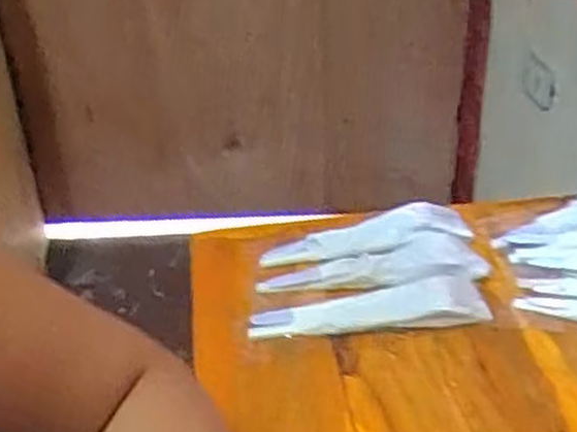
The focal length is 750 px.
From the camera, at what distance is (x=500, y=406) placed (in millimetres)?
429

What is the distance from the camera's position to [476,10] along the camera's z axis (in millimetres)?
1441

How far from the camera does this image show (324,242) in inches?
21.57

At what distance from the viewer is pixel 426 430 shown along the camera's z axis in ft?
1.348

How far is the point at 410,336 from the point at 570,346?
9.6 centimetres

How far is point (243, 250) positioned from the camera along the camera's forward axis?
555mm

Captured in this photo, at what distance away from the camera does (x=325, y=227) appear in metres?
0.570

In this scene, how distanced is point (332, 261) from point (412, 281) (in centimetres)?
6.3

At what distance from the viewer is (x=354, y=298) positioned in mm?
492

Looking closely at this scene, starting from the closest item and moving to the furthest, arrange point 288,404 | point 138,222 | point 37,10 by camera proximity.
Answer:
point 288,404
point 37,10
point 138,222

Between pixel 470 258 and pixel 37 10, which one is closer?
pixel 470 258

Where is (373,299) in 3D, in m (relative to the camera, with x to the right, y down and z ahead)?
(0.055, 0.054, 0.488)

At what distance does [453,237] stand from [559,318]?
95mm

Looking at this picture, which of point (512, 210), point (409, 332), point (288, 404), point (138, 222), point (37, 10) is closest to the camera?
point (288, 404)

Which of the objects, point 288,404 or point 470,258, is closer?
point 288,404

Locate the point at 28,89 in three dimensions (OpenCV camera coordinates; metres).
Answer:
(-0.543, -0.265, 1.571)

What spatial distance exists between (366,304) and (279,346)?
0.063 meters

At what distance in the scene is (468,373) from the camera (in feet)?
1.468

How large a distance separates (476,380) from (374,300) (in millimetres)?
83

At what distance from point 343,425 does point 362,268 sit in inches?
5.09

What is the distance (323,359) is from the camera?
0.462 metres

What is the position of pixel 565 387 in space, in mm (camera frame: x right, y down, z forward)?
(160, 99, 437)

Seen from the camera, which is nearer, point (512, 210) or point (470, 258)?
point (470, 258)
